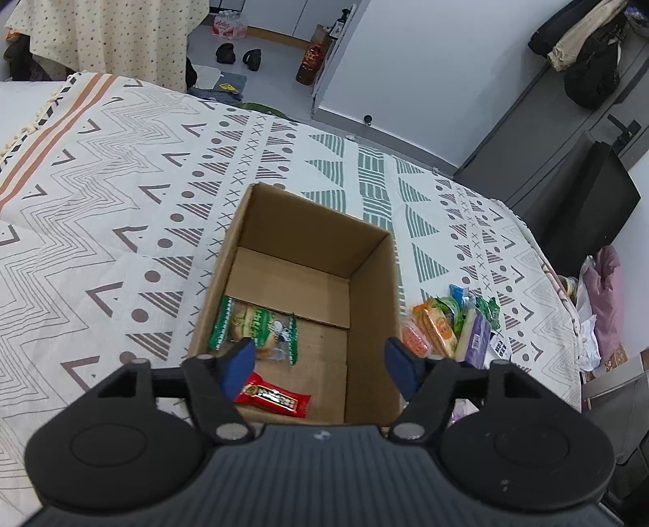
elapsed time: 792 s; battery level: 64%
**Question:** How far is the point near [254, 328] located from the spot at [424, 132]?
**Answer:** 61.6 inches

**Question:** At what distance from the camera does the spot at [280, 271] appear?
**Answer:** 13.4 inches

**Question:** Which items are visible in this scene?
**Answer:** An open box, assorted snack packets, a patterned cloth, dark gripper parts, shoes on the floor and hanging bags are visible.

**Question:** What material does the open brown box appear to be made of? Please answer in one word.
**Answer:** Cardboard

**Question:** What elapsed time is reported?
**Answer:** 792 s

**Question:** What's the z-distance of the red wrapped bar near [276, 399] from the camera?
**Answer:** 9.7 inches

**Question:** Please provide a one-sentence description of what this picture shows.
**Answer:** An open box containing a few packaged snacks rests on a patterned fabric surface, with more colorful packets beside it and dark gripper parts in the foreground.

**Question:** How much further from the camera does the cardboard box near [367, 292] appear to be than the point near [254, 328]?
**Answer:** 1.9 inches

